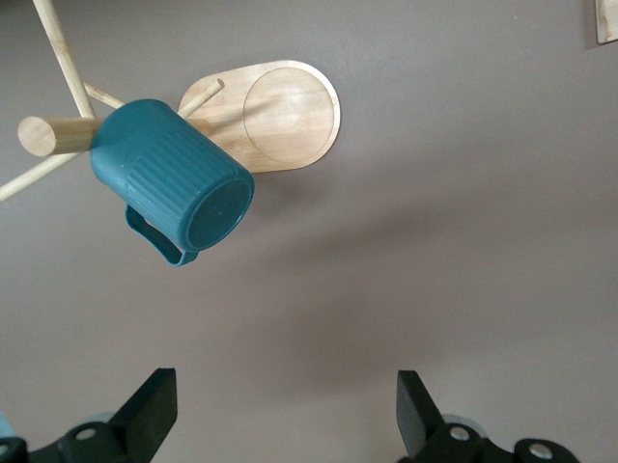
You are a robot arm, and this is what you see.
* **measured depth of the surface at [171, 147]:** 27 cm
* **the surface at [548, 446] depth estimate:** 9 cm
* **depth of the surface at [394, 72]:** 47 cm
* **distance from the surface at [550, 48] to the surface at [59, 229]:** 72 cm
